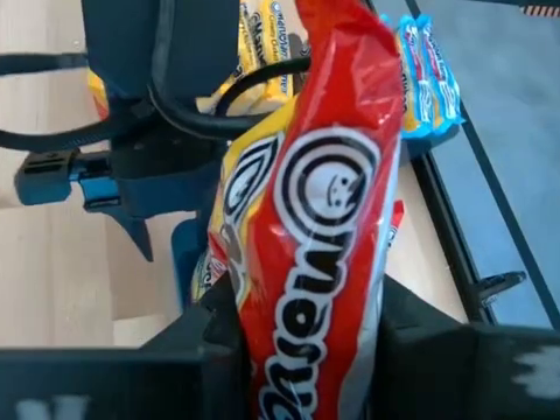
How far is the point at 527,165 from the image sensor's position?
1.881 metres

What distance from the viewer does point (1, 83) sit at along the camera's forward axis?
36.1cm

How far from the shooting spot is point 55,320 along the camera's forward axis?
0.986 feet

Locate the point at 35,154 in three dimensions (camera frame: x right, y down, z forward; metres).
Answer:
(-0.152, -0.034, 0.223)

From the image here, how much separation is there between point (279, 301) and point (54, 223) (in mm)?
336

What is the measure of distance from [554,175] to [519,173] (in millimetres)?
210

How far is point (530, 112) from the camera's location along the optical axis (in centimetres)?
204.0

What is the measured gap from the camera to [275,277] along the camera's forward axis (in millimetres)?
63

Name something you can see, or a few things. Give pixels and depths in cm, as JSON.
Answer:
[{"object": "red-and-yellow Maruchan packet", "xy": [324, 198], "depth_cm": 6.1}]

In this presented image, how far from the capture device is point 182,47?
0.485ft

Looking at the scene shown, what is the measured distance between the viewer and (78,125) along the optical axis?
14.69 inches

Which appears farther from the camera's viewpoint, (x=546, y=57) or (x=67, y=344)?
(x=546, y=57)

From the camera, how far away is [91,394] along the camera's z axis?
0.115ft

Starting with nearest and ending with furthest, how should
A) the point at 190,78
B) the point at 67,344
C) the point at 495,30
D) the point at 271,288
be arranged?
the point at 271,288
the point at 190,78
the point at 67,344
the point at 495,30

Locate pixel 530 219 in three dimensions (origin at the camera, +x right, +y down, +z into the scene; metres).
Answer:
(1.087, 0.044, 1.751)

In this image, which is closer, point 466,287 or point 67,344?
point 67,344

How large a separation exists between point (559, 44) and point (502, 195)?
1291 millimetres

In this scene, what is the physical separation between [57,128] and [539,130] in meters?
2.259
